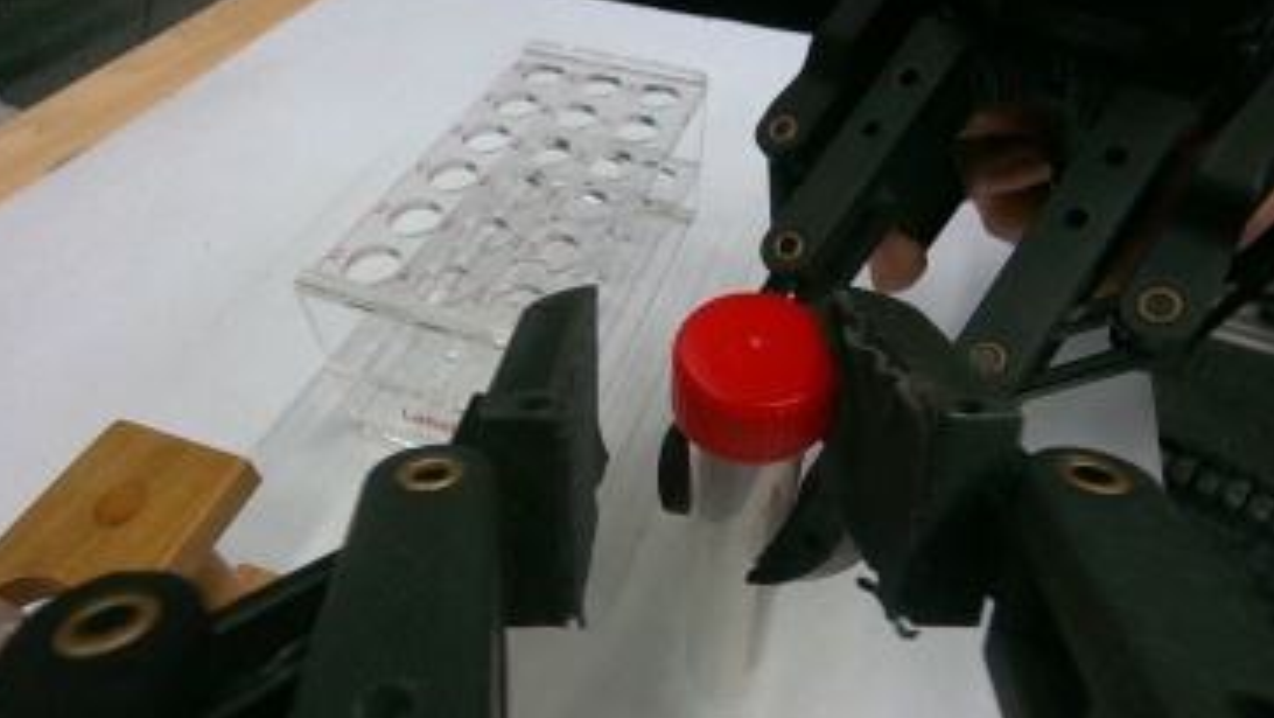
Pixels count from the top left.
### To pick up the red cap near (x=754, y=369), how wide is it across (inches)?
0.8

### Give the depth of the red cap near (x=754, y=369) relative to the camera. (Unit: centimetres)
9.3

